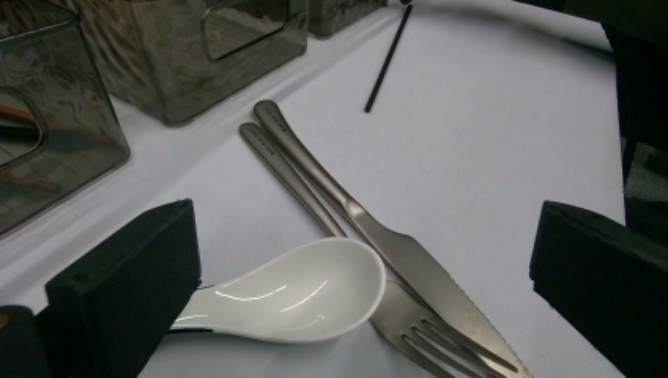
The camera is separated from the knife near (x=394, y=252) by 16.7 cm.
Relative to the camera, the spot at (x=377, y=221) is deeper than the spot at (x=607, y=265) by 11.7 cm.
The white spoon near (x=292, y=296) is at a depth of 13.9 cm.
The fork near (x=394, y=314) lies at roughly 14.6 cm from the camera.
Relative to the camera, the spot at (x=525, y=194) sits at a depth of 21.2 cm.
Looking at the spot at (x=158, y=202) and the spot at (x=399, y=323), the camera sits closer to the spot at (x=399, y=323).
The spot at (x=388, y=136) sits 23.7 cm from the camera.
